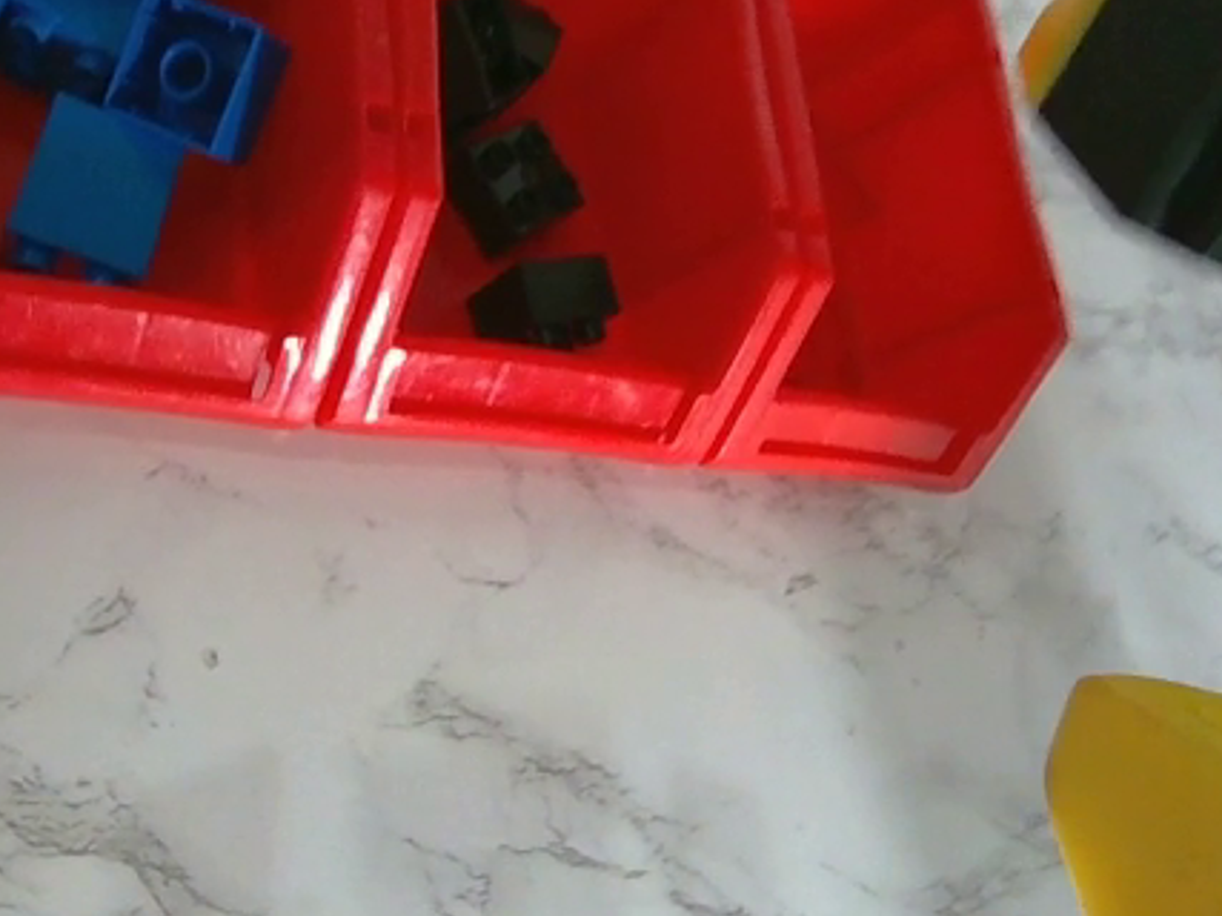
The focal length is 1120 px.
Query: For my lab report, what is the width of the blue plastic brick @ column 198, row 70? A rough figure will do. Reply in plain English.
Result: Width-wise, the blue plastic brick @ column 198, row 70 comes in at 36 mm.
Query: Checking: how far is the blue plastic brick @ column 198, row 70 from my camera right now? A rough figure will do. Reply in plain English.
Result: The scene depth at the blue plastic brick @ column 198, row 70 is 268 mm.
